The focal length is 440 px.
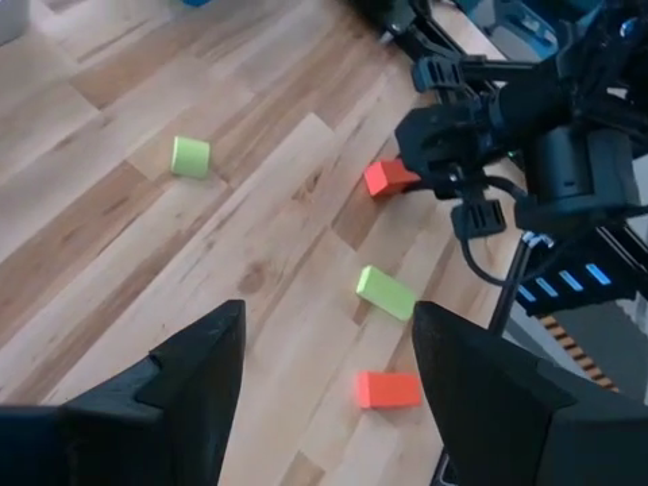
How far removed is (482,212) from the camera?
377 millimetres

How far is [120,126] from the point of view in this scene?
1.214 ft

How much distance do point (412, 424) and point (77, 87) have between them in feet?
1.412

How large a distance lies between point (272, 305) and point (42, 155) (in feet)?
0.730

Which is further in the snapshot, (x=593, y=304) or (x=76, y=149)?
(x=593, y=304)

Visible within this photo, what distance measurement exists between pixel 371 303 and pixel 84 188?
0.281m

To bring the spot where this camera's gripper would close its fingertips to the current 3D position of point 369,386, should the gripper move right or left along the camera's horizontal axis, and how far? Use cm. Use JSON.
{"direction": "right", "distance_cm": 3.6}

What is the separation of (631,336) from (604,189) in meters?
2.449

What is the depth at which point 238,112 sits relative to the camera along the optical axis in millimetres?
436

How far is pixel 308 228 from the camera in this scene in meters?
0.434

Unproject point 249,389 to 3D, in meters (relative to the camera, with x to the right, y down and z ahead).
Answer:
(-0.062, 0.120, 0.354)

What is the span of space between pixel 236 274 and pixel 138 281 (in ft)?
0.271

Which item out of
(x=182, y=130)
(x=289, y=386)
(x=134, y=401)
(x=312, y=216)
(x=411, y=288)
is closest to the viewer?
(x=134, y=401)

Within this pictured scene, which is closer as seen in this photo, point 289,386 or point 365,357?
point 289,386

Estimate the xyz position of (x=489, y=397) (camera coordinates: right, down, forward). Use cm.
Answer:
(2.7, 2.6, 7.4)

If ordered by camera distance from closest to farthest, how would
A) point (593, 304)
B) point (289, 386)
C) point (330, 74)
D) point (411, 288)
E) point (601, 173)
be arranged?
point (601, 173) → point (289, 386) → point (411, 288) → point (330, 74) → point (593, 304)

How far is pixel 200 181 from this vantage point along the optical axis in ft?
1.284

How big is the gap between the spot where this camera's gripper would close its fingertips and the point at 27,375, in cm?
27.5

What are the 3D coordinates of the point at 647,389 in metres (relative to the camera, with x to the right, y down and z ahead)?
(1.600, 0.728, 2.248)

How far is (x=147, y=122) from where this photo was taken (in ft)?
1.259

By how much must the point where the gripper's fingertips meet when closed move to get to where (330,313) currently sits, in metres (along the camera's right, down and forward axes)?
(0.002, 0.047, 0.305)

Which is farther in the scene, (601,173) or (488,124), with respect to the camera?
(488,124)

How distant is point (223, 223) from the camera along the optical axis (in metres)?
0.390

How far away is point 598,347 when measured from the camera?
212.9 cm

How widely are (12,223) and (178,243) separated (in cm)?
12.1

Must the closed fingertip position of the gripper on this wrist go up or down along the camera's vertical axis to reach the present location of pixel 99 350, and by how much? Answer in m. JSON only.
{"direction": "down", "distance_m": 0.058}

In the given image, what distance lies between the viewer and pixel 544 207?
35.9 cm
